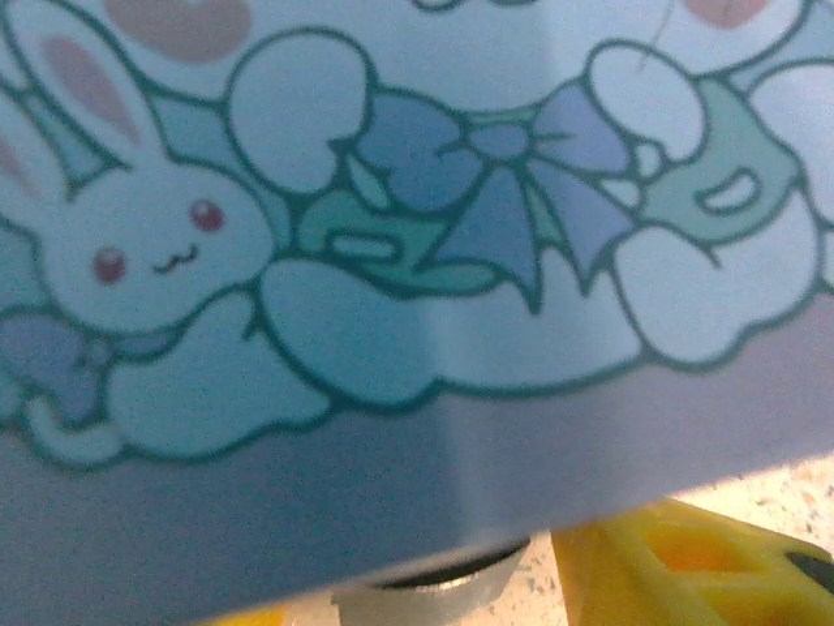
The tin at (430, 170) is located 7.2 cm from the end effector's fingertips.
